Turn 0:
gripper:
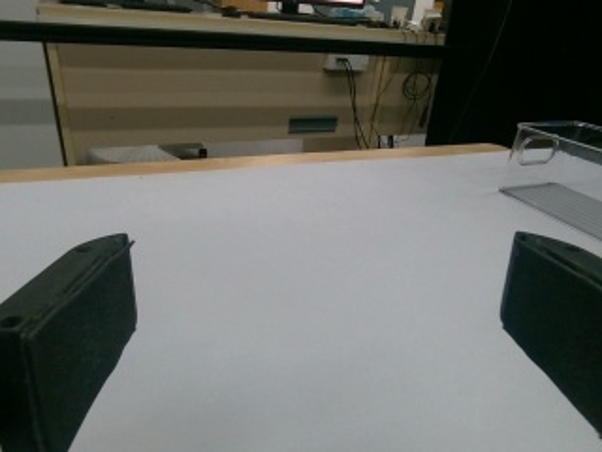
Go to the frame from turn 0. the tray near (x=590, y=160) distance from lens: 37.2 cm
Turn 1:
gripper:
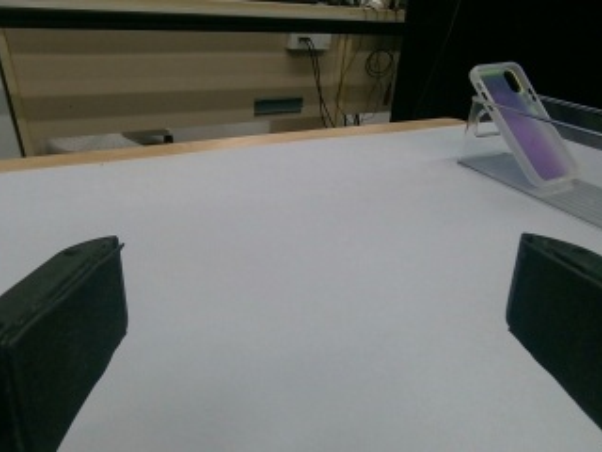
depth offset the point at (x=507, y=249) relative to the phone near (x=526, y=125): -9.2 cm
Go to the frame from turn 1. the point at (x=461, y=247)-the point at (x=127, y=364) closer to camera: the point at (x=127, y=364)
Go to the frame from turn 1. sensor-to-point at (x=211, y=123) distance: 153.1 cm
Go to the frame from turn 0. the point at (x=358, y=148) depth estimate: 178.7 cm
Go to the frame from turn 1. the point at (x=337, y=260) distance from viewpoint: 27.9 cm
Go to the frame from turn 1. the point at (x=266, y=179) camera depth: 39.0 cm
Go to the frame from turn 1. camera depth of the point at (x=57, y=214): 30.0 cm
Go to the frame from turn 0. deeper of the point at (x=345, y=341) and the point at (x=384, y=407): the point at (x=345, y=341)
